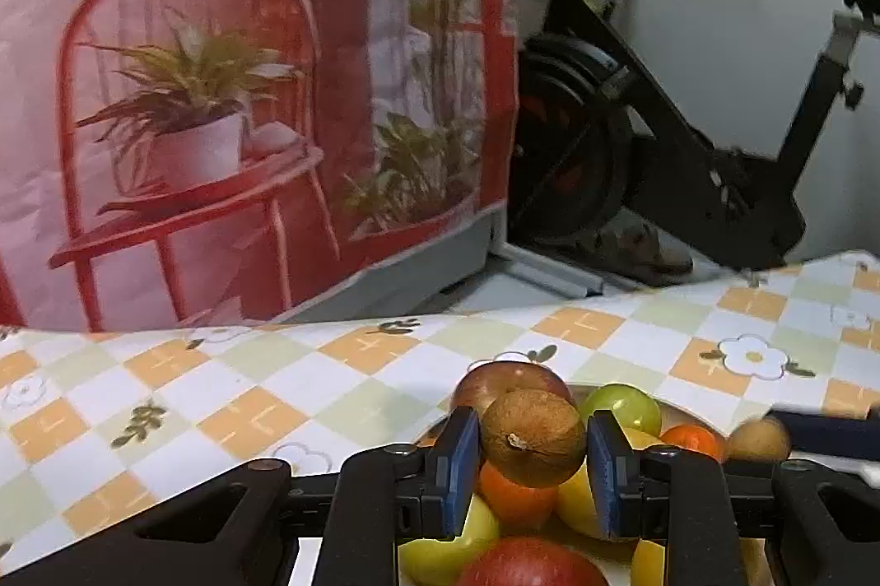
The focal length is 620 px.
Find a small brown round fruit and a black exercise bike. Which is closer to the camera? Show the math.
Small brown round fruit: pixel (534, 439), depth ~ 14.4 cm
Black exercise bike: pixel (580, 157), depth ~ 136.4 cm
Depths: 14.4 < 136.4
Answer: small brown round fruit
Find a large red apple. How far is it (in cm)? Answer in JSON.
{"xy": [516, 565], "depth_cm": 21.5}
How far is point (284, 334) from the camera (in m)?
0.45
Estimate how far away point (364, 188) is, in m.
1.04
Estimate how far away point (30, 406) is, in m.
0.34
